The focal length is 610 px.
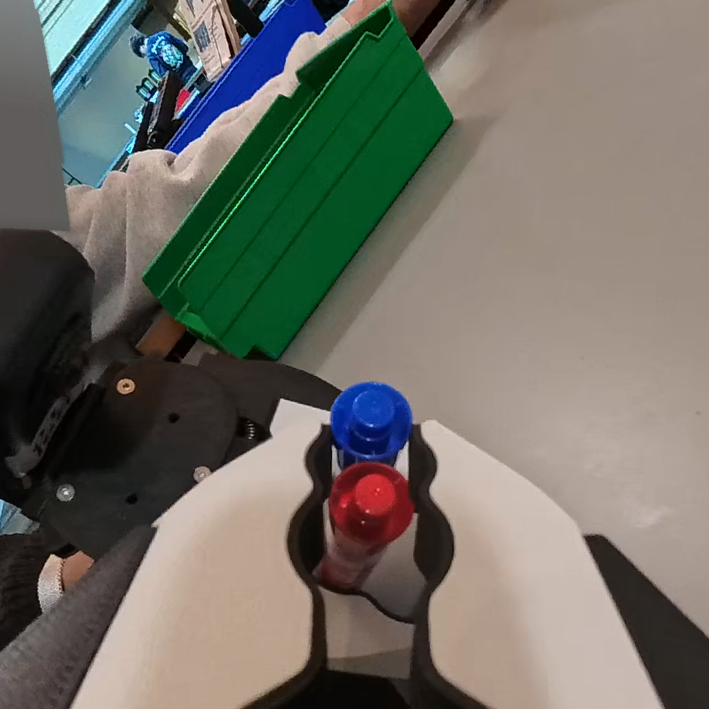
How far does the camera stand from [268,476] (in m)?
0.106

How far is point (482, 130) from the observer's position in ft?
1.698

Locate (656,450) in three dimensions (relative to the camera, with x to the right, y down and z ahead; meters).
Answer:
(0.106, 0.035, 0.206)

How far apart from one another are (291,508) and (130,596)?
0.093 ft

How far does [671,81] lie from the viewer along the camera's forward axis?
0.356 meters

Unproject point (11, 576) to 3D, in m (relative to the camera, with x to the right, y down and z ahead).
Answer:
(-0.179, 0.119, 0.308)

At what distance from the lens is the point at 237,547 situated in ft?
0.290

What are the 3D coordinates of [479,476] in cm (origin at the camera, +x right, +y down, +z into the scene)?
(2.3, 2.3, 10.7)

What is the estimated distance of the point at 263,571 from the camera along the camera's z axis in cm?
8.3

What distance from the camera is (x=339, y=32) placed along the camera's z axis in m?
0.749

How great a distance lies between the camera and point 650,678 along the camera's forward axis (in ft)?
0.216

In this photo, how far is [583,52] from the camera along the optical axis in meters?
0.468

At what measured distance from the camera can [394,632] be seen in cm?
17.5
